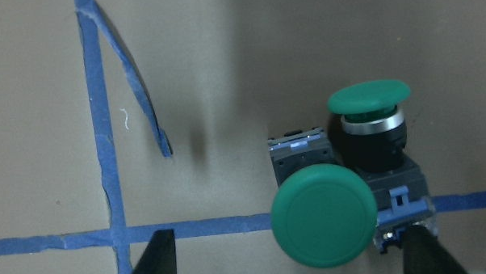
[INFO] in-plane offset from the tool axis to the green cap at column 324, row 211 (mm): right by 11 and up by 22
